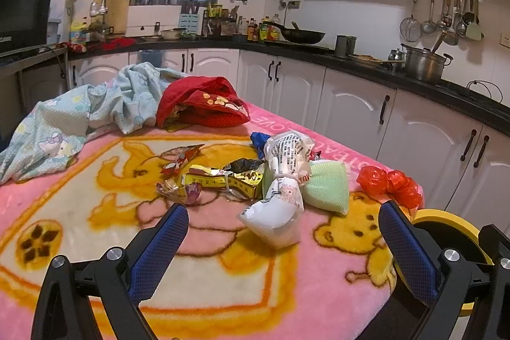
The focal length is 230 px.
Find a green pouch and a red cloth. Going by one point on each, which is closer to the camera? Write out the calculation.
Green pouch: at (327, 184), depth: about 33.8 cm
Red cloth: at (201, 105), depth: about 50.0 cm
Compare the depths: 33.8 < 50.0
Answer: green pouch
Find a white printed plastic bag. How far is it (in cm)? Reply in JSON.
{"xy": [280, 190], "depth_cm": 26.6}
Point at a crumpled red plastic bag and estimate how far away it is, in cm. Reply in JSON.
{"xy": [392, 186], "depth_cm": 36.8}
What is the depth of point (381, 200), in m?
0.378
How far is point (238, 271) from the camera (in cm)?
22.3
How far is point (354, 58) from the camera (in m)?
1.065
